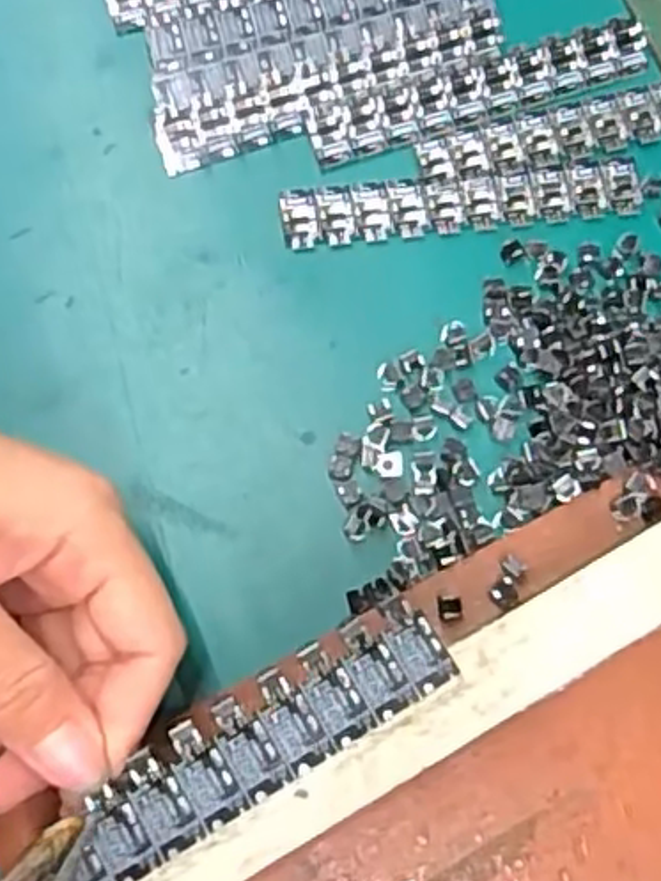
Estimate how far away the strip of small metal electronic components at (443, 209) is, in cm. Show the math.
Edges: (281, 222), (652, 186)
Real span ≈ 11.2 cm
Apparent span = √((652 - 281)² + (222 - 186)²) = 373 px
Focal length ≈ 1010 px
Depth = focal length · real span / apparent span = 1010 · 11.2 / 373 = 30.3 cm
